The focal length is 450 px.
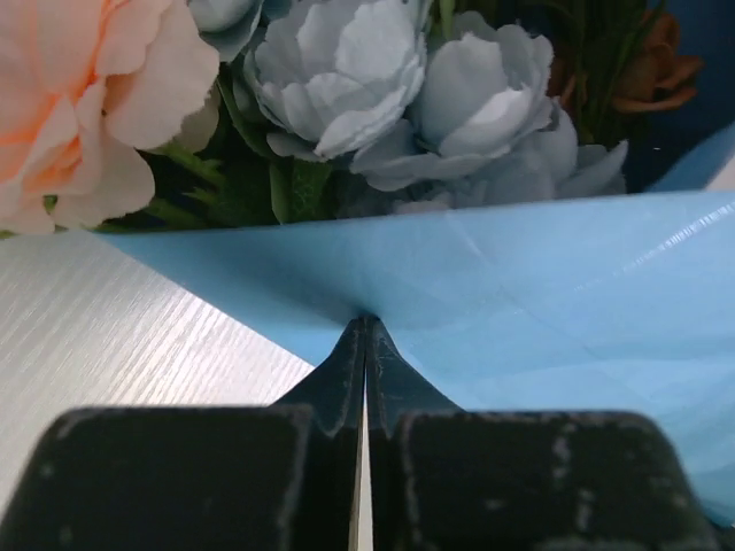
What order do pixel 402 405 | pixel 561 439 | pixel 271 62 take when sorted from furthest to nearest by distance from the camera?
pixel 271 62, pixel 402 405, pixel 561 439

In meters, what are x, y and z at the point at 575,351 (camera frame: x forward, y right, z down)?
(0.171, 0.076, 0.031)

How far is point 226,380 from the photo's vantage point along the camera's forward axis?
7.17 inches

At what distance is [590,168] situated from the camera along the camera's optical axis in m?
0.141

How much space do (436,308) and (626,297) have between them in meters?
0.064

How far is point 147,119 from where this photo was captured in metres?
0.083

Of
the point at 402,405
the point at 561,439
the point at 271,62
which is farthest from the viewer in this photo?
the point at 271,62

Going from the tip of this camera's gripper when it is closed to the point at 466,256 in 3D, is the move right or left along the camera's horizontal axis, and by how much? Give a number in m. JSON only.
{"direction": "right", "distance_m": 0.028}

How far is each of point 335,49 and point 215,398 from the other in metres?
0.141

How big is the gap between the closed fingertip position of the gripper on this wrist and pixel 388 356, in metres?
0.039

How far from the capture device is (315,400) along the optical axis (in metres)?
0.084

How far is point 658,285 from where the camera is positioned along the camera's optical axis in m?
0.146

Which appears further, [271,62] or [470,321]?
[470,321]

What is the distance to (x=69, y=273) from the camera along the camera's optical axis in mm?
142

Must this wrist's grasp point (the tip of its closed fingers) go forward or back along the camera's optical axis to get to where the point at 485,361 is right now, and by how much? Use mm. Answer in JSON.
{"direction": "forward", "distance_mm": 23}

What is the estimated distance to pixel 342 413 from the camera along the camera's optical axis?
7.6cm

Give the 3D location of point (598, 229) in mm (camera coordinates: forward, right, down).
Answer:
(126, 62, -12)

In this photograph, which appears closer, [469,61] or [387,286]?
[469,61]

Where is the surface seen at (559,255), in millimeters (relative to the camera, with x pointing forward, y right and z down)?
(133, 54, -5)

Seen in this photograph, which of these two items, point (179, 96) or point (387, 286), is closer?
point (179, 96)

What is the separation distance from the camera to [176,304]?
16.4 cm

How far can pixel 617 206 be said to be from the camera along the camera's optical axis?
0.395ft

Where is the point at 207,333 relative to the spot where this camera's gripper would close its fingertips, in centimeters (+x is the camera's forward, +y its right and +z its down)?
(2.4, -6.4, 0.7)

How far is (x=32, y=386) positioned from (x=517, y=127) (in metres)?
0.172

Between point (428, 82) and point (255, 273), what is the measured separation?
0.237ft

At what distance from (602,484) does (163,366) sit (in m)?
0.167
